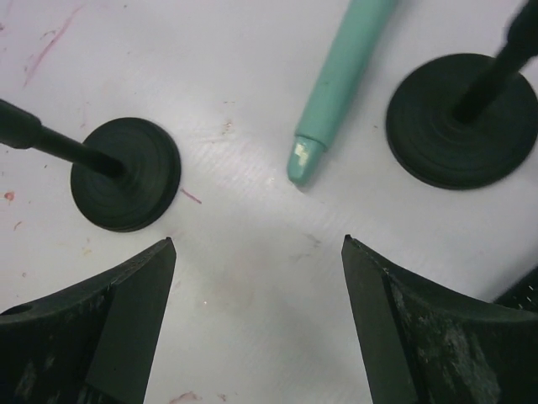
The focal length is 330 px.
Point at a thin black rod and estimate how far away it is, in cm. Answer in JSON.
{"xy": [508, 62], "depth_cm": 17.5}
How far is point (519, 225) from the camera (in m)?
0.241
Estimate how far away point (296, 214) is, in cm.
27.7
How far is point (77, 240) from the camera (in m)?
0.316
